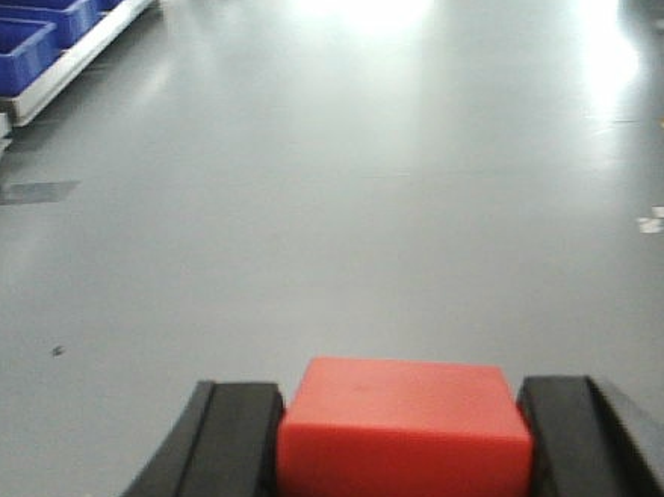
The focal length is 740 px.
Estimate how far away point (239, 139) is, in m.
2.568
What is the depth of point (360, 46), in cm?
318.9
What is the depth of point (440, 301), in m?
1.717
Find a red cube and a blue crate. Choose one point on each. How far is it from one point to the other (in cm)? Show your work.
Red cube: pixel (406, 455), depth ≈ 9.9 cm
Blue crate: pixel (67, 5), depth ≈ 314.4 cm
Gap across the image ≈ 165.4 cm
Depth gap = 314.4 - 9.9 = 304.5 cm
Straight-line distance = sqrt(gap across the image^2 + depth gap^2) = sqrt(165.4^2 + 304.5^2) = 346.5 cm
